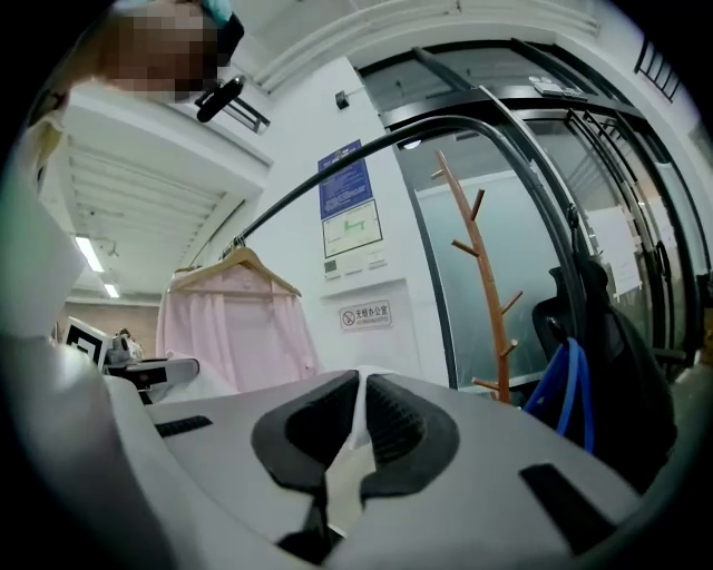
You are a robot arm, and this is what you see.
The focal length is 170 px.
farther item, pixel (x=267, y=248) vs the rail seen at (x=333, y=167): pixel (x=267, y=248)
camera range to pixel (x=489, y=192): 80 centimetres
